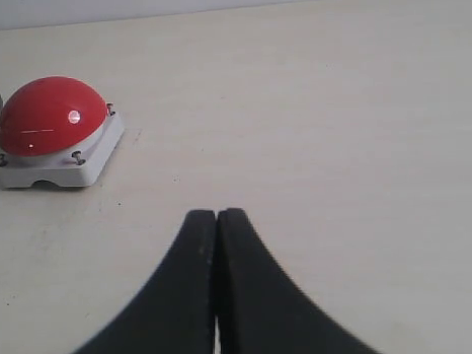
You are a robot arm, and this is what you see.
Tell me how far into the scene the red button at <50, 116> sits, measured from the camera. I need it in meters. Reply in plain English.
In this image, the depth of the red button at <50, 116> is roughly 0.404 metres.
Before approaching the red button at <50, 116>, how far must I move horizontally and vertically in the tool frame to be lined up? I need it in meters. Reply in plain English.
The in-plane displacement from the gripper axis to the red button at <50, 116> amounts to 0.129 metres left and 0.073 metres down.
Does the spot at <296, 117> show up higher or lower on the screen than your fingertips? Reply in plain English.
The spot at <296, 117> is higher in the image.
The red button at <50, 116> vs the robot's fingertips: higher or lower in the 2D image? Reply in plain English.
In the 2D image, the red button at <50, 116> appears higher than the robot's fingertips.
